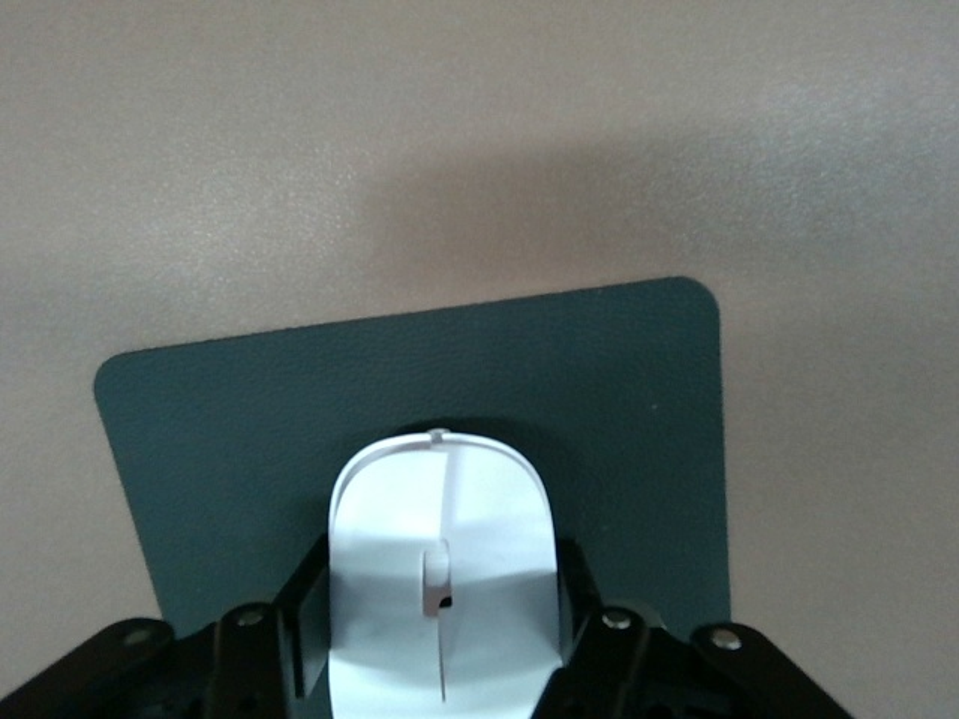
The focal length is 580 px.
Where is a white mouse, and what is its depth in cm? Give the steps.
Location: (444, 595)
Endpoints: (331, 574), (555, 574)
Apparent size = 555 − 331 = 224 px
Real size ≈ 5.3 cm
Depth = focal length × real size / apparent size = 580 × 5.3 / 224 = 13.7 cm
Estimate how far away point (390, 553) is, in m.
0.134
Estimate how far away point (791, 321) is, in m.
0.148
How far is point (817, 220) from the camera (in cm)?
14.3
